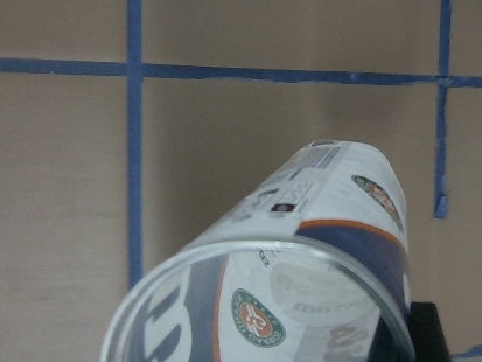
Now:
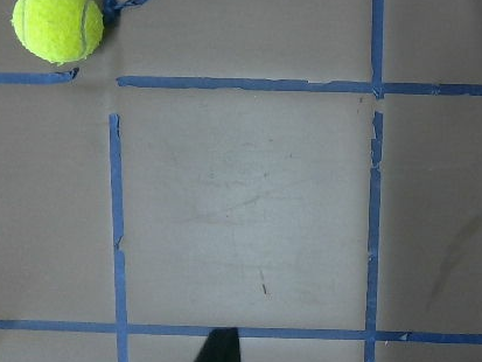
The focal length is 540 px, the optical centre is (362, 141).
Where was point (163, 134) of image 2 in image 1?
out of view
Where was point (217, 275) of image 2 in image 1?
out of view
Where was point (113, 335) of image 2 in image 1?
out of view
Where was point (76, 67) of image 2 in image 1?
out of view
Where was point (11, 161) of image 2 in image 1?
out of view
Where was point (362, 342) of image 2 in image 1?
out of view
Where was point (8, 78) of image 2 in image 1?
out of view
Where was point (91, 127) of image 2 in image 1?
out of view
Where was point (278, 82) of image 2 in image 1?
out of view
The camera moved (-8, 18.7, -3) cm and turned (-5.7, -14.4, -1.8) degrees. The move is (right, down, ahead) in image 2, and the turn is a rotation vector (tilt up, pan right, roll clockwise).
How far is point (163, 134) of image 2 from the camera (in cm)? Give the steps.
Match in image 1: out of view, so can't triangulate
Depth ~ 49.5 cm
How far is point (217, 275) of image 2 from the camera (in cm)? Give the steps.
Match in image 1: out of view, so can't triangulate
Depth ~ 51.5 cm
